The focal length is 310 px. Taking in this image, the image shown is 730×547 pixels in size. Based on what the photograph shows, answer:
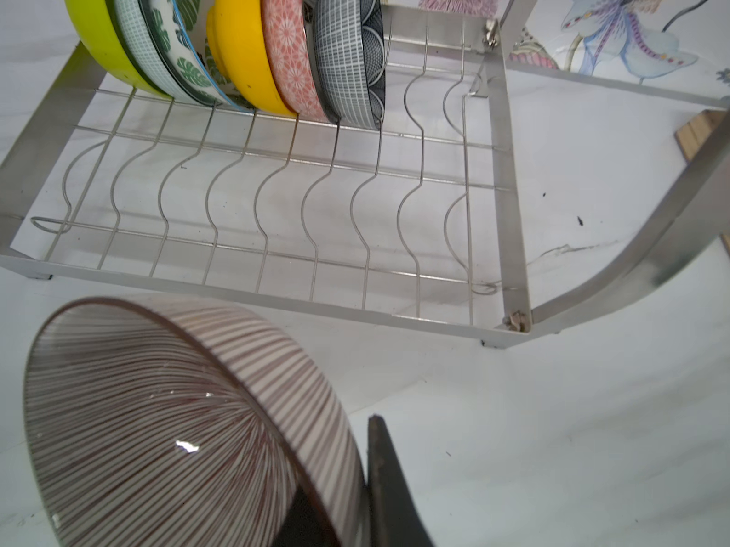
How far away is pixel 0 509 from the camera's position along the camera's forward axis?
0.193m

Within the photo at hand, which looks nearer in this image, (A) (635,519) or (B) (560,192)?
(A) (635,519)

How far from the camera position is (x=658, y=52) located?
1.278 feet

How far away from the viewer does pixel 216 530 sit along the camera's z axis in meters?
0.120

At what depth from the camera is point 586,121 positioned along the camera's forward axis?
0.354 metres

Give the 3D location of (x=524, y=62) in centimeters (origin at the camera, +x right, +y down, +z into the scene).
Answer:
(20.8, -26.1, 40.8)

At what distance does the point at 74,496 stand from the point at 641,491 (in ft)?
1.085

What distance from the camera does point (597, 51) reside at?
0.395 m

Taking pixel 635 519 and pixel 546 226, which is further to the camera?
pixel 546 226

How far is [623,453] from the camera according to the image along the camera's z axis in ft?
0.797

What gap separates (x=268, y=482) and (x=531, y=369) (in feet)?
0.706

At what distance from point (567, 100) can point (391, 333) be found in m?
0.334

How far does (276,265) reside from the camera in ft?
0.852

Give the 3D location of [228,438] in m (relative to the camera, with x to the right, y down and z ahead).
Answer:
(-0.058, 0.064, 0.128)

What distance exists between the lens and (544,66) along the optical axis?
0.410 m

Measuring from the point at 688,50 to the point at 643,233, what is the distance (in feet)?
1.456

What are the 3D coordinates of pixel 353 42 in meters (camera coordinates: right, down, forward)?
(-0.008, -0.144, 0.199)

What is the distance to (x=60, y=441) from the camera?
101 mm

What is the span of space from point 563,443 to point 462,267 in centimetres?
14.1

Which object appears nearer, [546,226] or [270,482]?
[270,482]

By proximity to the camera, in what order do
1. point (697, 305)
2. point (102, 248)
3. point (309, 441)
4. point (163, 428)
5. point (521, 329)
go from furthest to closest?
1. point (697, 305)
2. point (102, 248)
3. point (521, 329)
4. point (163, 428)
5. point (309, 441)

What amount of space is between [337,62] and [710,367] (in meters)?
0.371

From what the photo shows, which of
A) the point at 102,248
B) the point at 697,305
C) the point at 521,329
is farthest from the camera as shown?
the point at 697,305
